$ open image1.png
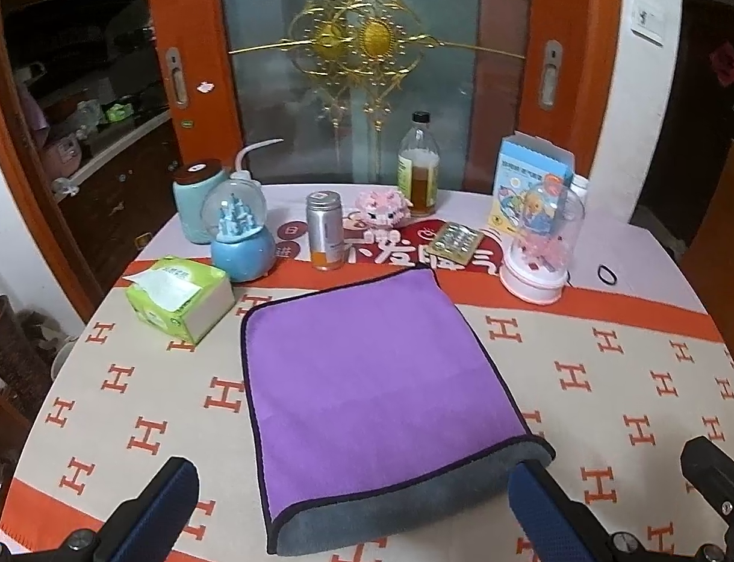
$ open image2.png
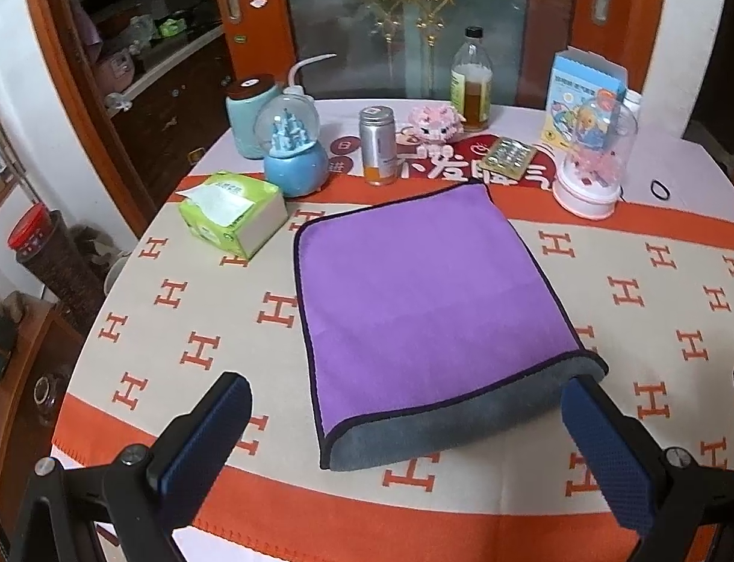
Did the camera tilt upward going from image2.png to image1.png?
yes
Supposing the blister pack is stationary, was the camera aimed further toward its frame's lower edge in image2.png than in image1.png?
yes
